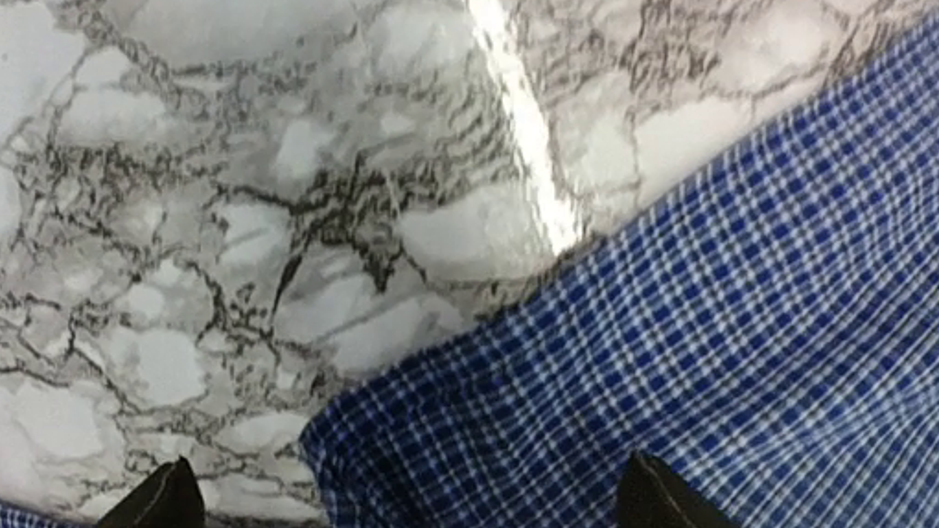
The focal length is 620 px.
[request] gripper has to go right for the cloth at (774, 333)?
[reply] yes
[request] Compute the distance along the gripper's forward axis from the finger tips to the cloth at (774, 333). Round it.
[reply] 4cm
